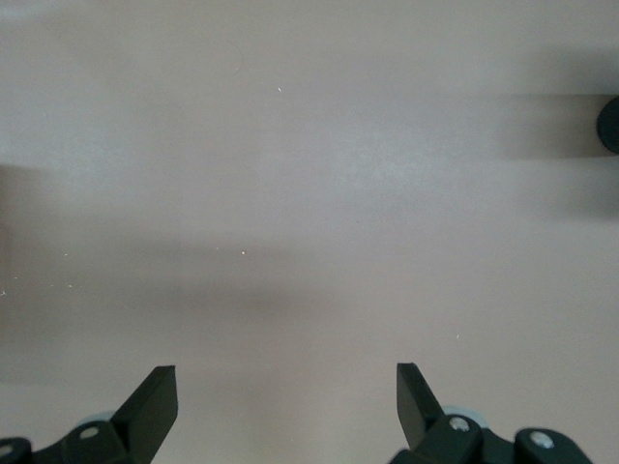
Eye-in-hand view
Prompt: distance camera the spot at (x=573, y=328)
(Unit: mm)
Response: 623 mm.

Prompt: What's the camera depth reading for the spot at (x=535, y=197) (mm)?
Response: 604 mm.

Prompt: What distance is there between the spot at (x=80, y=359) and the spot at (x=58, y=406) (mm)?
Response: 102 mm.

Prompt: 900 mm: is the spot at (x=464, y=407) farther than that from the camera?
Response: No.

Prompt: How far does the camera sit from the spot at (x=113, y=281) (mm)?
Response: 646 mm.

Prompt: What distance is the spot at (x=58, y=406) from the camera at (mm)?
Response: 674 mm.

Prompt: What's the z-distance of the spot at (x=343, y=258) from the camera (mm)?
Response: 627 mm.

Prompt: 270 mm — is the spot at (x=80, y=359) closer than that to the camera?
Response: No.

